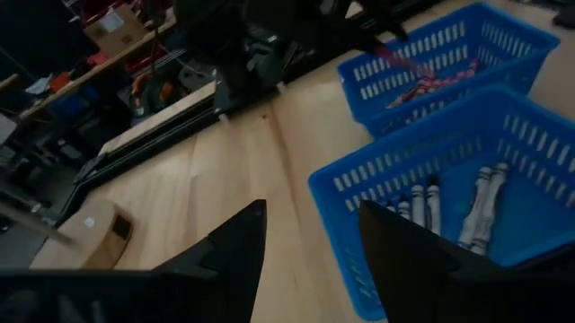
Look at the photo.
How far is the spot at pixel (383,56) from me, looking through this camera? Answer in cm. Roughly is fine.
30 centimeters
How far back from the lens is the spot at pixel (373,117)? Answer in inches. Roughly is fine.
9 inches
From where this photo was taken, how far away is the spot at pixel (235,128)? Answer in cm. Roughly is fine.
45 centimeters
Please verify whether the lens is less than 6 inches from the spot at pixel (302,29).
No
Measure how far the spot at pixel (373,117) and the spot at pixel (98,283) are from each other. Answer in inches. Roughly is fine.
9 inches
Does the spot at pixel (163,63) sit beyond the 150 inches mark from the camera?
No
